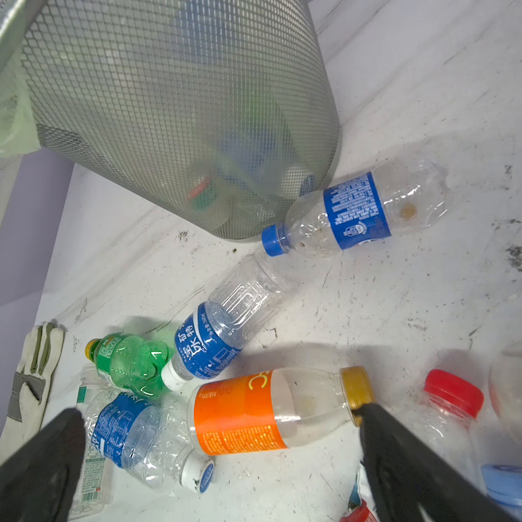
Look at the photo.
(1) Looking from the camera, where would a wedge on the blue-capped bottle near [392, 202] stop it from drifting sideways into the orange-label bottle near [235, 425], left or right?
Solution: Left
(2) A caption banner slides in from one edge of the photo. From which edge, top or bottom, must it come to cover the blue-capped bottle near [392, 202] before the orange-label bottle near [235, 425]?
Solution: Top
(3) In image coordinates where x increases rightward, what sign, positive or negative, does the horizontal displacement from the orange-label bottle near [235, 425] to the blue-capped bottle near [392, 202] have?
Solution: Positive
